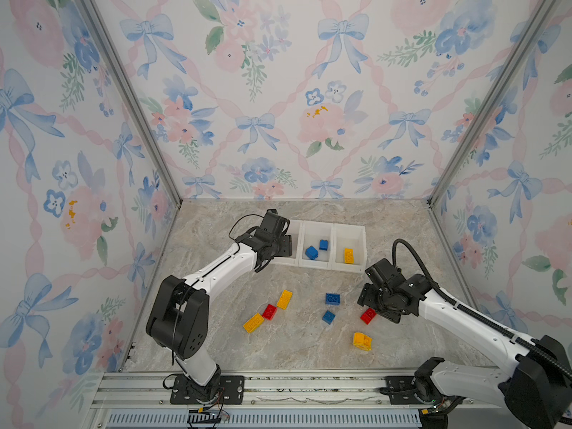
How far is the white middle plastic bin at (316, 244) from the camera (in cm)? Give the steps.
Actual span ≈ 18.7 cm
Opposite edges: (314, 268), (318, 221)
Span in pixels = sqrt((318 - 314)^2 + (268 - 221)^2) = 47 px
Focal length ≈ 270 px
Distance from the camera = focal length * actual span / span in pixels = 270 * 18.7 / 47 = 107.4 cm
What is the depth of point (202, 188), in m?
1.222
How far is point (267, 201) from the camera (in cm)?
124.9
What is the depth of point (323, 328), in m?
0.870
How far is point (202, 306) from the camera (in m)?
0.451
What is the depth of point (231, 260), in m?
0.570
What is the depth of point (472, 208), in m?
1.009
